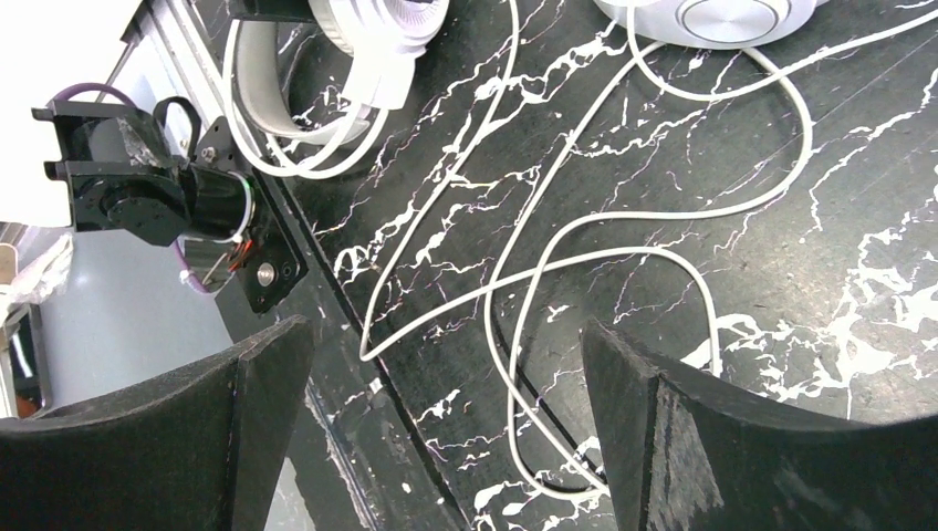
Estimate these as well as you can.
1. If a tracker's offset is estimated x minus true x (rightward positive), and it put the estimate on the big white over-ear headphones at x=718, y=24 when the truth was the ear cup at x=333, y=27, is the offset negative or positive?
positive
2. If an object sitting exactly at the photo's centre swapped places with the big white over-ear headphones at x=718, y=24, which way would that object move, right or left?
right
